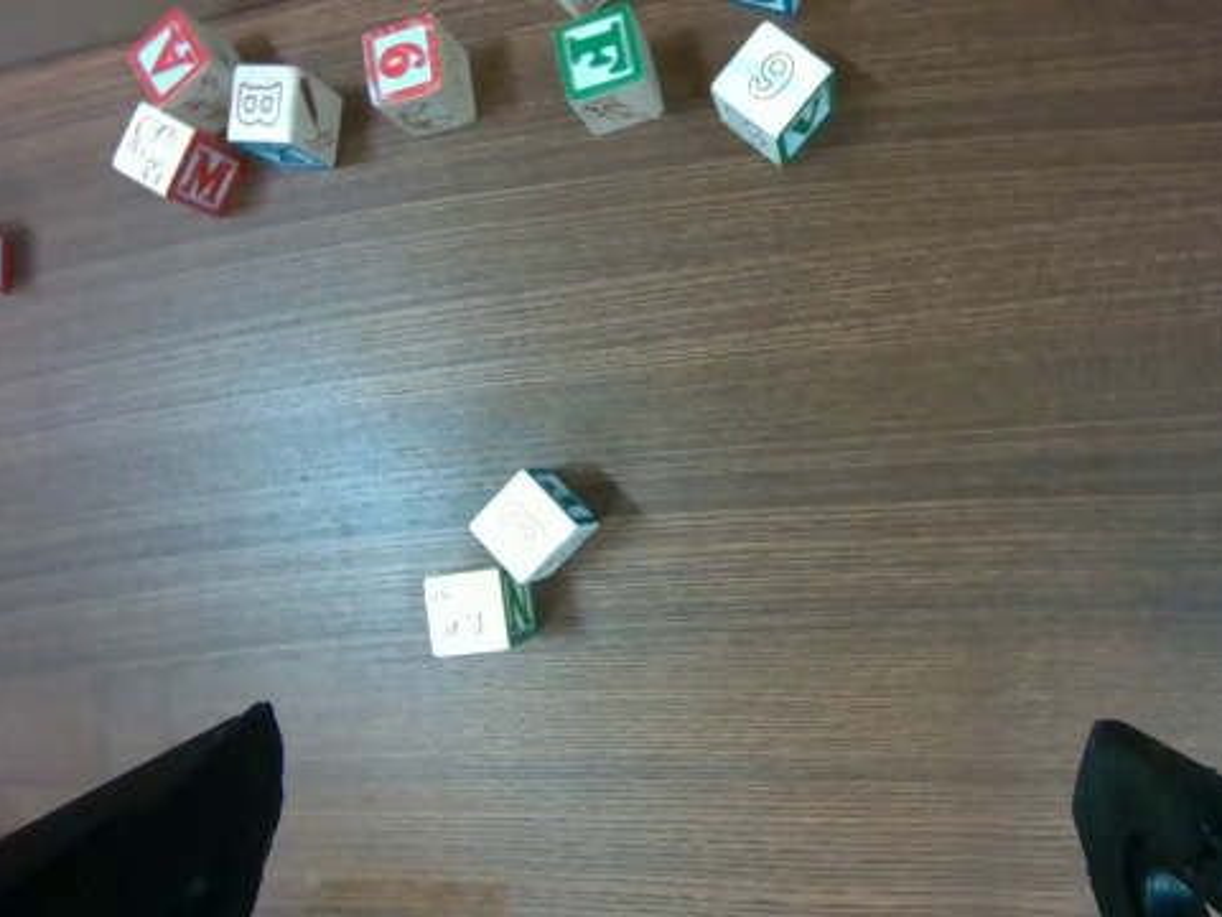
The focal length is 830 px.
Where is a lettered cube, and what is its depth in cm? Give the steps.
Location: (604, 59)
Opposite edges: (563, 85), (650, 56)
Size in pixels = √((650 - 563)² + (85 - 56)²) = 92 px
True size ≈ 3.3 cm
Depth = focal length · true size / size in pixels = 830 · 3.3 / 92 = 29.8 cm
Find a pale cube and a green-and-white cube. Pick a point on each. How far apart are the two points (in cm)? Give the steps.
Pale cube: at (418, 67), depth ≈ 30.7 cm
Green-and-white cube: at (479, 607), depth ≈ 29.7 cm
Offset across the image ≈ 20.1 cm
Depth offset = 30.7 - 29.7 = 1.0 cm
Straight-line distance = √(offset across the image² + depth offset²) = √(20.1² + 1.0²) = 20.1 cm
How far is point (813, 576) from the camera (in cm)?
30.4
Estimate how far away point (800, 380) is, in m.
0.307
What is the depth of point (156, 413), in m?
0.362
